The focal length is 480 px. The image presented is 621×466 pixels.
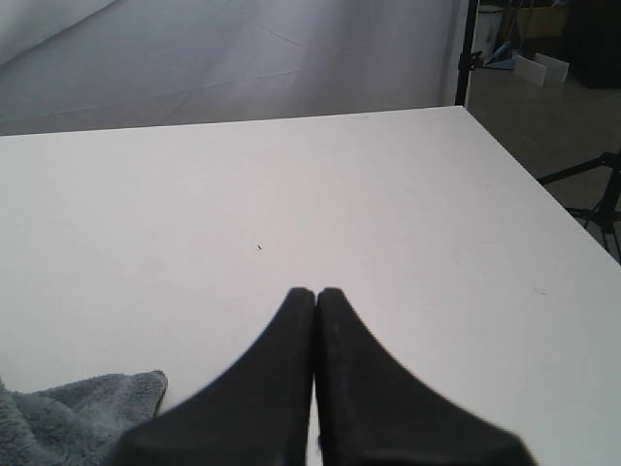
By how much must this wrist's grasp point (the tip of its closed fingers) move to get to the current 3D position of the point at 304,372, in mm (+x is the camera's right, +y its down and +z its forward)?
(-2, -7, -41)

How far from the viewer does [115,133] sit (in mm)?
659

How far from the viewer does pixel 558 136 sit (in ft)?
7.68

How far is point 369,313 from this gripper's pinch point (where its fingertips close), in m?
0.26

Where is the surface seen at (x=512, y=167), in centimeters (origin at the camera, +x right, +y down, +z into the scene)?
(23.8, -5.4, 56.4)

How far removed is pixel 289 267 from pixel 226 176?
18.2 centimetres

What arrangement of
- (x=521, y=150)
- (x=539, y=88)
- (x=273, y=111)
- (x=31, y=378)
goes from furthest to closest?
1. (x=539, y=88)
2. (x=521, y=150)
3. (x=273, y=111)
4. (x=31, y=378)

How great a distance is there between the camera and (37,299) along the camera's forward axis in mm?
388

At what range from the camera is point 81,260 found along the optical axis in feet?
1.41

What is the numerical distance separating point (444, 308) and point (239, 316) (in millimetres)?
160

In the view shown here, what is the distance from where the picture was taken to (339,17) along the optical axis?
1115mm

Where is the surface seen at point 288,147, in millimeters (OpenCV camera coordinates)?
(-27, -86, 618)

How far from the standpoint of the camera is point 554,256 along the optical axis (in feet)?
1.40

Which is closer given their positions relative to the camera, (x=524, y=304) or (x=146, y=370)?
(x=146, y=370)

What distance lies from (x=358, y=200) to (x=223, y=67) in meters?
0.77

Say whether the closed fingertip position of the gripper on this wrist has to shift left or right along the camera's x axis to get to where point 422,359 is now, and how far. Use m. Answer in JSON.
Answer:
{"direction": "right", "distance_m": 0.077}

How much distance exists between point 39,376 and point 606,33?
319.1 centimetres

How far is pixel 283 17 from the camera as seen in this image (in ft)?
3.62

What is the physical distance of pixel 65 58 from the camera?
108.9cm

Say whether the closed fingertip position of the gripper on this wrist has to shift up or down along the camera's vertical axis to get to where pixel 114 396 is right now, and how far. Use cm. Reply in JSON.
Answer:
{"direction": "down", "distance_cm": 7.0}

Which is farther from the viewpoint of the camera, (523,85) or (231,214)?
(523,85)

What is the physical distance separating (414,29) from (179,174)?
81.6cm

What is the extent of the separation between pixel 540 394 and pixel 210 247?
0.29 metres

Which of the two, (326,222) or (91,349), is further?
(326,222)

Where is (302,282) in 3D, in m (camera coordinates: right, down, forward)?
(-0.006, 0.058, 0.400)

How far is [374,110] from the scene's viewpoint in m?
1.25

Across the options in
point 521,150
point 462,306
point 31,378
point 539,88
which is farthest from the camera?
point 539,88
